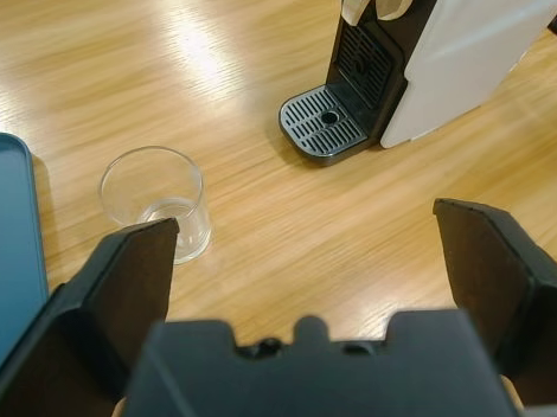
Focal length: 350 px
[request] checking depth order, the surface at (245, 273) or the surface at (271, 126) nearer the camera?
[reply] The surface at (245, 273).
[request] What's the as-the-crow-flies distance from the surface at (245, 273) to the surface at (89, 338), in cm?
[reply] Approximately 24.6 centimetres.
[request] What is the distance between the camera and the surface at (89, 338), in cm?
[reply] Approximately 7.8 centimetres.
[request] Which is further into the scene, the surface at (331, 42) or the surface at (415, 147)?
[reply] The surface at (331, 42).
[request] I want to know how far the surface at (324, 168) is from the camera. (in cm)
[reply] Approximately 38.6 centimetres.
